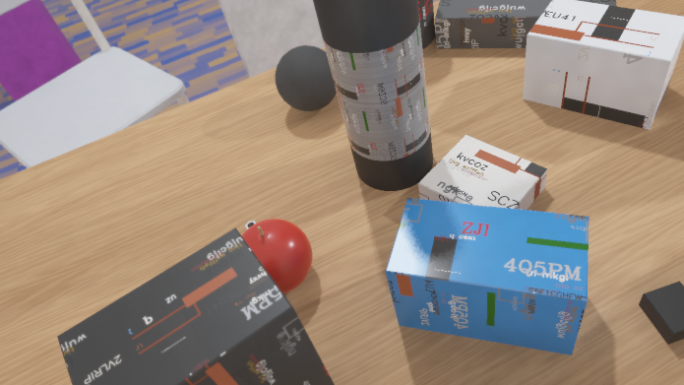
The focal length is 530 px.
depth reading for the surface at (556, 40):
47.2 cm
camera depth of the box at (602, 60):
45.8 cm
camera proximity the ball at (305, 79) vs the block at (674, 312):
The block
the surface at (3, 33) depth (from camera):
224.7 cm
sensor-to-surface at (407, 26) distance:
38.1 cm
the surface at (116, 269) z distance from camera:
49.6 cm
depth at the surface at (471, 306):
34.6 cm
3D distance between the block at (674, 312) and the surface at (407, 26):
27.2 cm
